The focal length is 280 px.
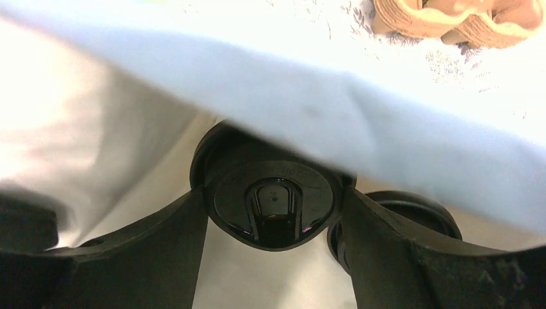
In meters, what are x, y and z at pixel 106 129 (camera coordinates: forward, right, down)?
(0.273, -0.167, -0.028)

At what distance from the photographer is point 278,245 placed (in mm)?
155

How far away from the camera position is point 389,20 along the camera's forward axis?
12.03 inches

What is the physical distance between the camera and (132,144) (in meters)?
0.276

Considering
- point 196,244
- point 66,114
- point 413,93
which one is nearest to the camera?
point 196,244

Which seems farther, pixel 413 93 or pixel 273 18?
pixel 413 93

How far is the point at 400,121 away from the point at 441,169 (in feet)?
0.283

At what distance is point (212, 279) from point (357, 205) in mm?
208

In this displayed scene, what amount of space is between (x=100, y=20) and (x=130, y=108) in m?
0.092

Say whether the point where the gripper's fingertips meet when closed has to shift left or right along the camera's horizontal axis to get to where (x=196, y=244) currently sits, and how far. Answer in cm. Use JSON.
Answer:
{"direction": "left", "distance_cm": 3.4}

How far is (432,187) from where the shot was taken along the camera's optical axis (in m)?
0.361

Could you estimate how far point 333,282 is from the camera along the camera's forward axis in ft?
0.988

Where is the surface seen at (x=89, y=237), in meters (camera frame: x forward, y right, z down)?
(0.252, -0.170, 0.073)

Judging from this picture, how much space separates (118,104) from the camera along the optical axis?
280mm

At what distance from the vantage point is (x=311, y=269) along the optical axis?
29.7 cm

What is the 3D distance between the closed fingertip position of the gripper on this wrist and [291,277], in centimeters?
17.9

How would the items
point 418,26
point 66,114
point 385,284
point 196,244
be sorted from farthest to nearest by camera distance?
point 418,26, point 66,114, point 196,244, point 385,284

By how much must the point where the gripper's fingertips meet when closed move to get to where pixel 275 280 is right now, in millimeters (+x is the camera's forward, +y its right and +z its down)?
(137, 1, 109)

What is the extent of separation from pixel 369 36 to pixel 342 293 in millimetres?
310

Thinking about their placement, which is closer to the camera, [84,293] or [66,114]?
[84,293]

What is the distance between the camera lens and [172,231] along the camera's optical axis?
0.095 m

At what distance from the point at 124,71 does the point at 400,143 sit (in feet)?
1.086

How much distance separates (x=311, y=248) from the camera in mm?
300

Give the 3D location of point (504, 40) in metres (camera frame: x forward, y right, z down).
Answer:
(0.328, 0.272, -0.140)

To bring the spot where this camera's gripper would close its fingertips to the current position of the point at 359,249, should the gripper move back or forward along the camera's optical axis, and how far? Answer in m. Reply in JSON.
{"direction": "back", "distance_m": 0.037}

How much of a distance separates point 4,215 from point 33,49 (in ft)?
0.969

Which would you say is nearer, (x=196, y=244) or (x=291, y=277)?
(x=196, y=244)
